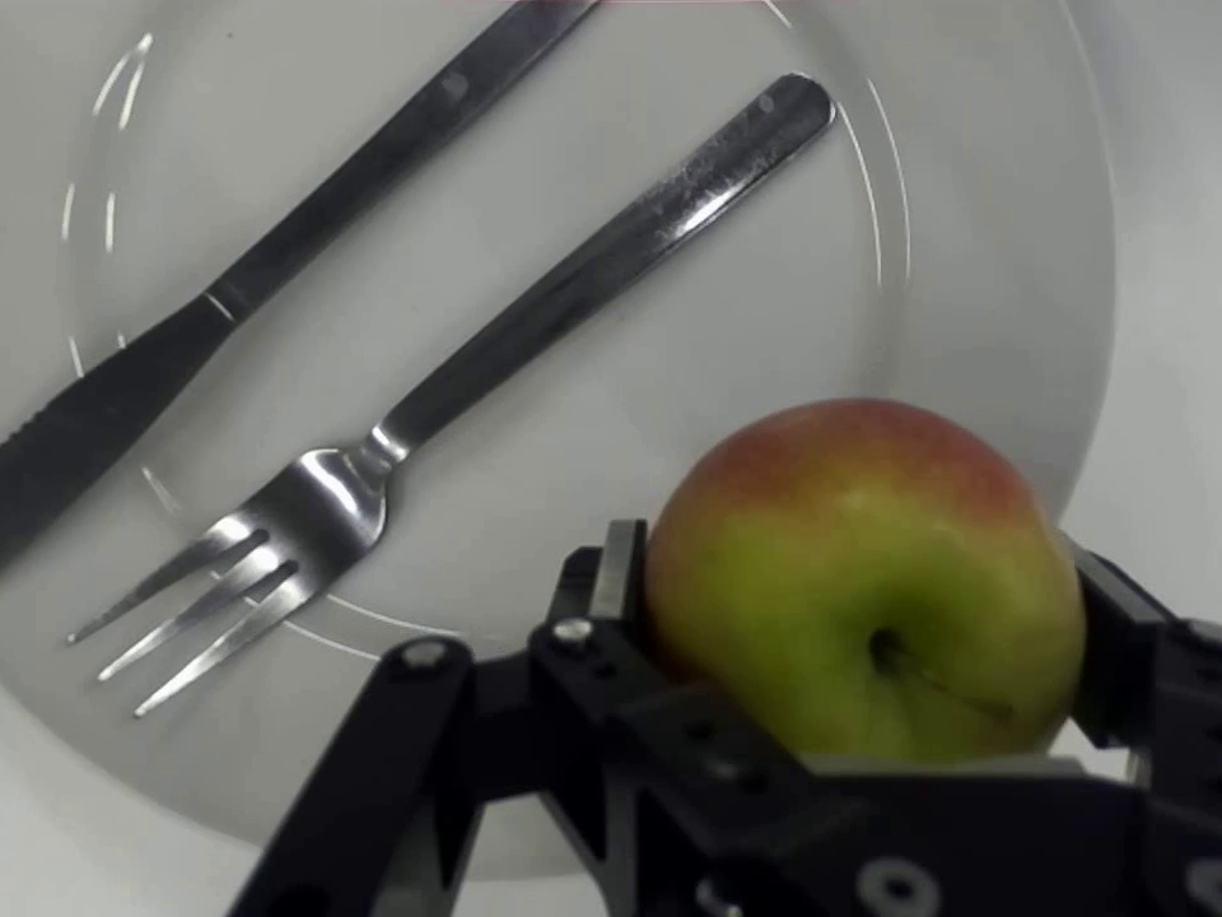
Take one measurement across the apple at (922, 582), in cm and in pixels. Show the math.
True span ≈ 6.1 cm
Edge pixels: (647, 582), (1077, 582)
Apparent span = 1077 - 647 = 430 px
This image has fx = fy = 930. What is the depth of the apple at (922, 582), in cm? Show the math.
Depth = focal length * true span / apparent span = 930 * 6.1 / 430 = 13.2 cm
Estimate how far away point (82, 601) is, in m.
0.205
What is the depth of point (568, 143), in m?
0.212
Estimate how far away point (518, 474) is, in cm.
21.3
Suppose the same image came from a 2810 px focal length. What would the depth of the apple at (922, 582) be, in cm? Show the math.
Depth = focal length * true span / apparent span = 2810 * 6.1 / 430 = 39.9 cm
